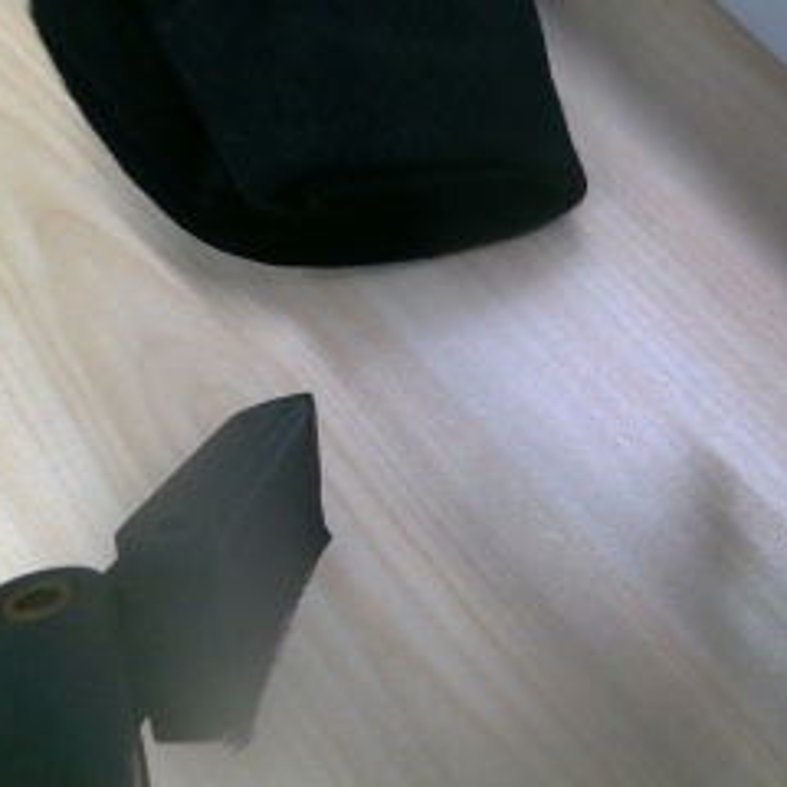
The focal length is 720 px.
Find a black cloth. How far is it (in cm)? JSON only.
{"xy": [336, 129], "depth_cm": 10.1}
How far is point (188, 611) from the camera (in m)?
0.065
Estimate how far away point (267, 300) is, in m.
0.137
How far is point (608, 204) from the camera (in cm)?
14.0
